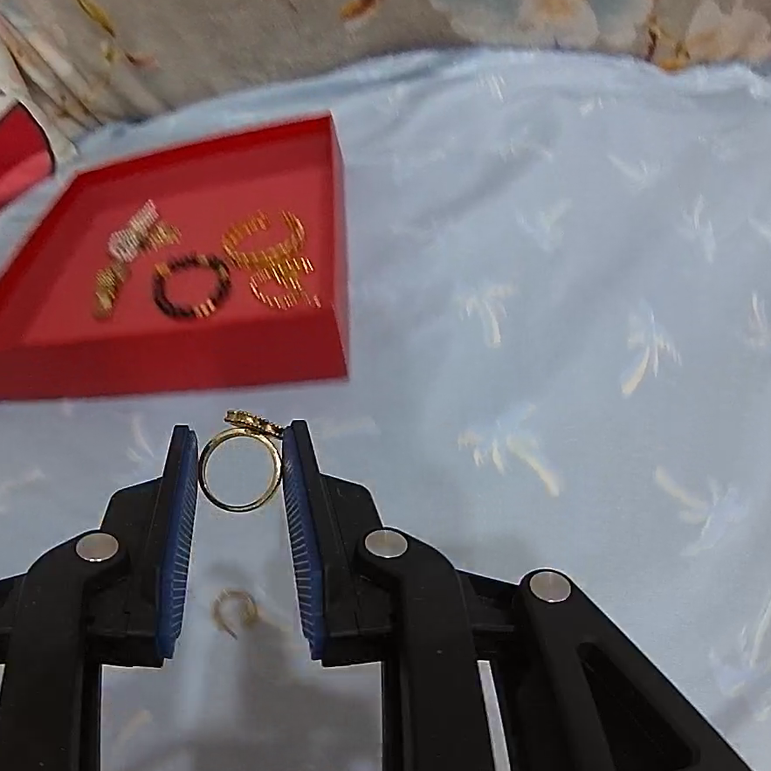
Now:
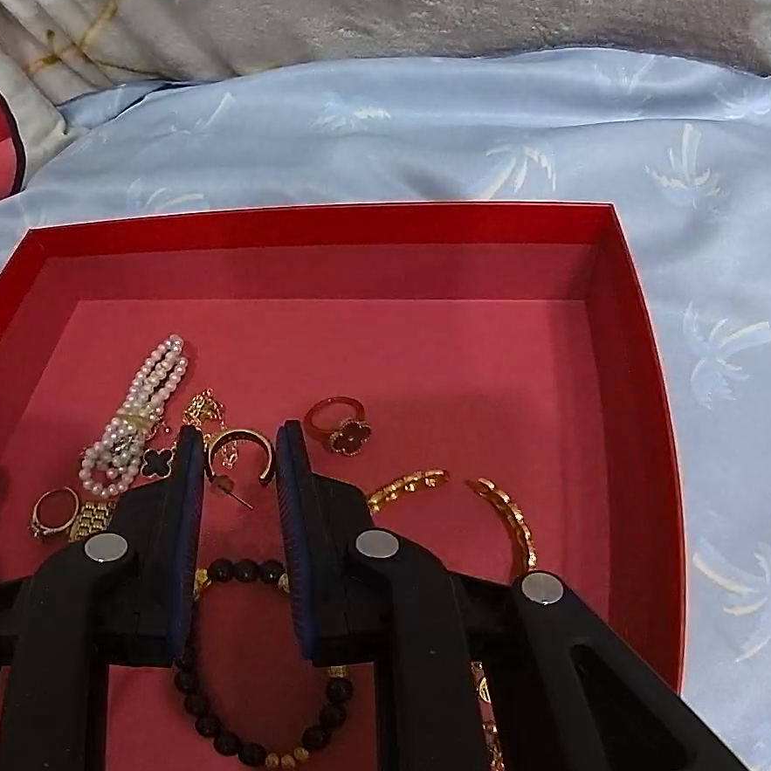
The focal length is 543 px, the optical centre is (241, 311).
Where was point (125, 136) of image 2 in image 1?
[116, 145]
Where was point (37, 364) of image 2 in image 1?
[80, 234]
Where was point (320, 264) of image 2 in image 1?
[214, 166]
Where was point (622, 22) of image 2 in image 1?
[375, 45]
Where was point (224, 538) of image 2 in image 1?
[176, 260]
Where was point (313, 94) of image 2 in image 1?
[216, 112]
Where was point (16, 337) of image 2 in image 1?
[71, 217]
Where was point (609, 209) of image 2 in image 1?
[330, 114]
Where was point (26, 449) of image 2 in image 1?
[77, 264]
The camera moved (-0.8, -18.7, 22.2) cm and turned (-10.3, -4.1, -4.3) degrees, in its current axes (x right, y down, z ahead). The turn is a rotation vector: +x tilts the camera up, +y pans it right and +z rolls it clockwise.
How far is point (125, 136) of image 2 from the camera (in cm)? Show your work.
Same point in image 1: (116, 145)
Lens distortion: too large to triangulate
Depth ≈ 32.3 cm
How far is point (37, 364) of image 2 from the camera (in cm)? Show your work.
Same point in image 1: (80, 234)
Lens distortion: too large to triangulate
Depth ≈ 23.8 cm
